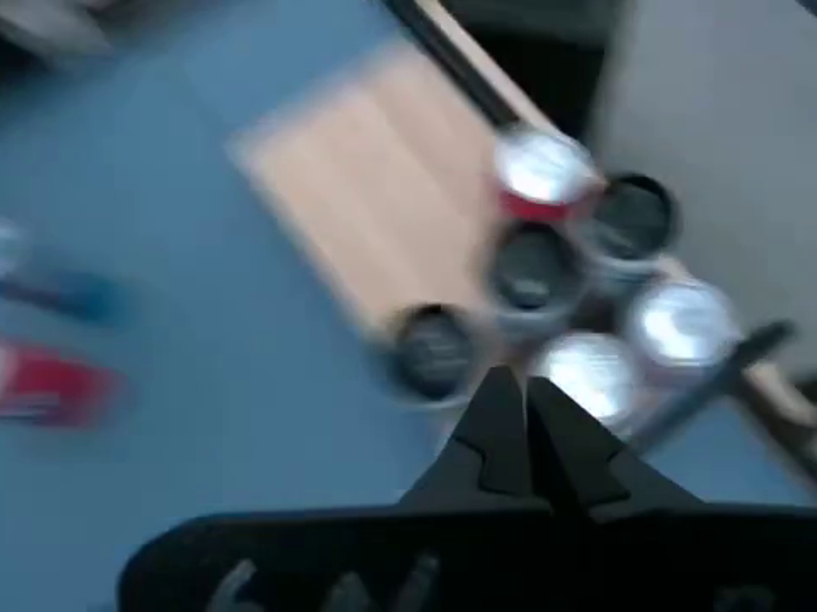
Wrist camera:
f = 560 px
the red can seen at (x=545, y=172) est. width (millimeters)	61
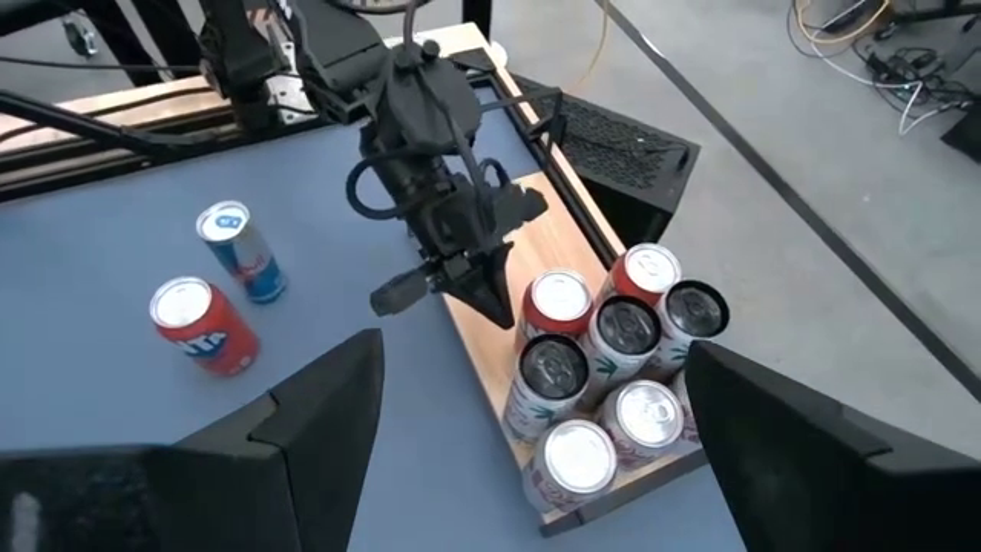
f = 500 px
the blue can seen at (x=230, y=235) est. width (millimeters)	51
